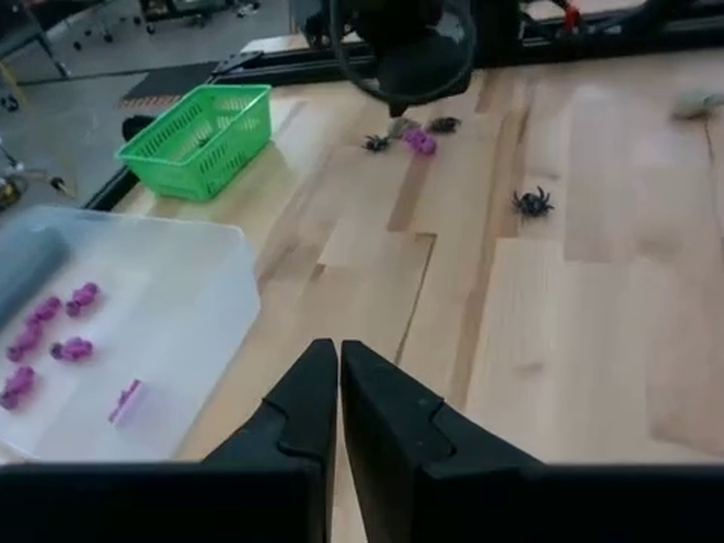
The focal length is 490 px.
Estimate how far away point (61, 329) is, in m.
0.42
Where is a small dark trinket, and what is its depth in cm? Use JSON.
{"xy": [445, 125], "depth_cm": 47.9}
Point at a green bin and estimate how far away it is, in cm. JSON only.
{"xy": [184, 175], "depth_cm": 47.1}
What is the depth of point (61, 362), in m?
0.39
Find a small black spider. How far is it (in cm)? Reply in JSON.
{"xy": [533, 205], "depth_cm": 37.0}
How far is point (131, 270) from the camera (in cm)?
44.8
